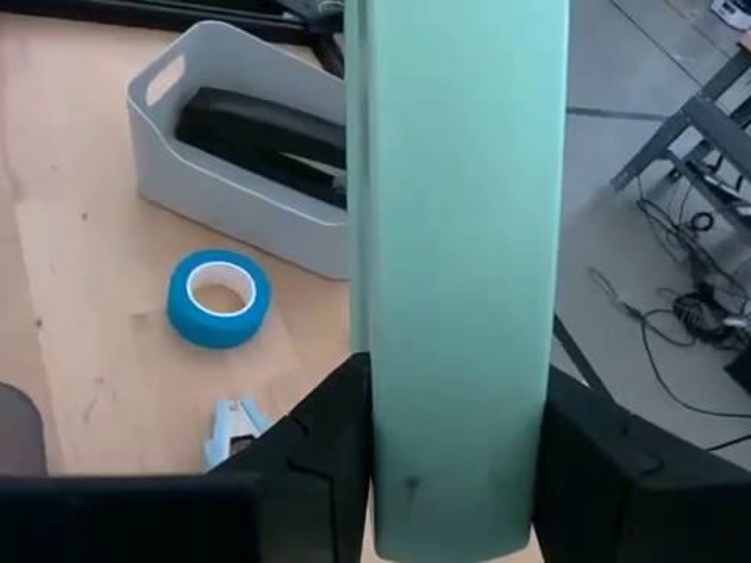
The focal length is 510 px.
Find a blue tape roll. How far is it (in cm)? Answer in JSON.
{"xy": [212, 329], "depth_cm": 30.8}
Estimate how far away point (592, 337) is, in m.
1.856
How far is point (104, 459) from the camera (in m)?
0.262
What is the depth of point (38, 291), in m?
0.298
